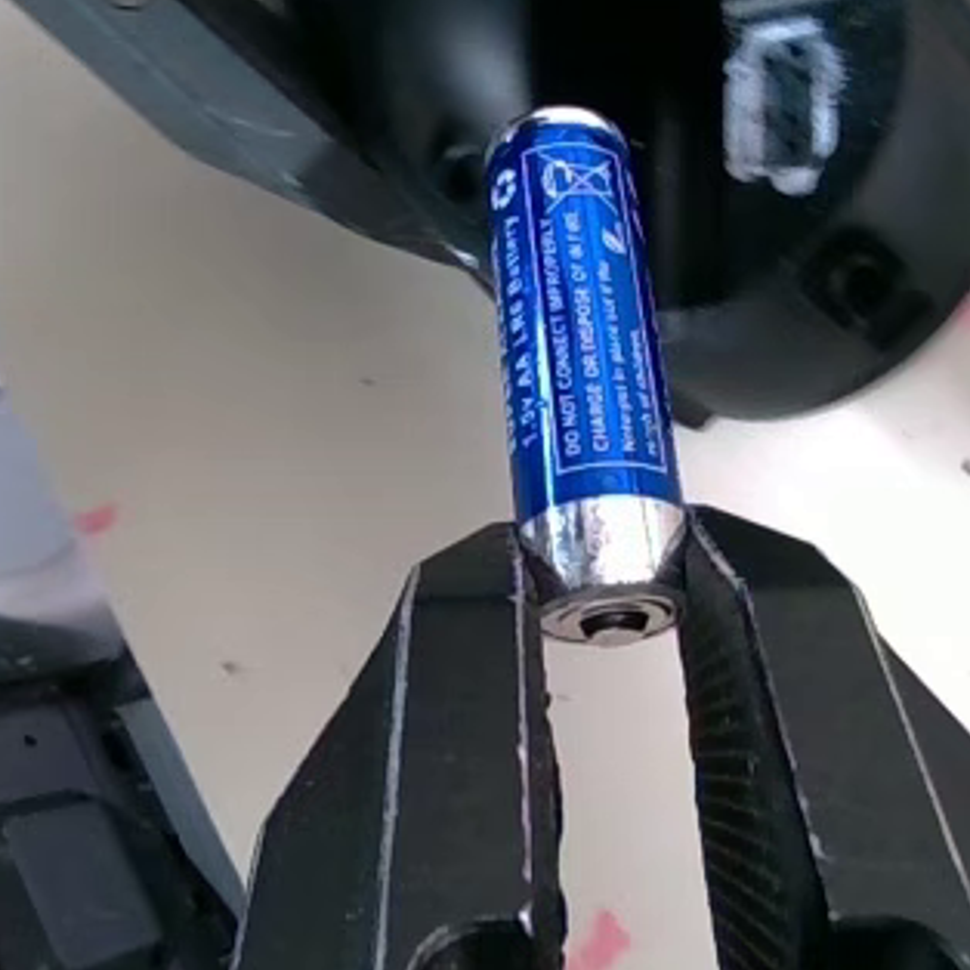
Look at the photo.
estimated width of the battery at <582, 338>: 13 mm
